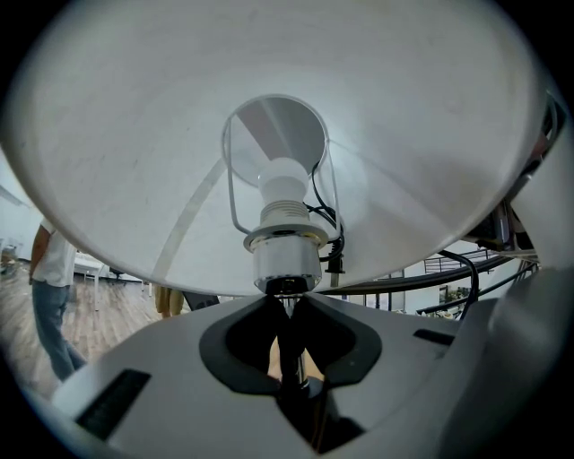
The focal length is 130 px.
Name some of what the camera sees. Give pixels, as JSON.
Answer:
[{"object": "chrome socket", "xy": [284, 260]}, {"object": "thin dark stem", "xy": [284, 354]}, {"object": "shade", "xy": [162, 134]}]

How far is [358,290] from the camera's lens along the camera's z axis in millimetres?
763
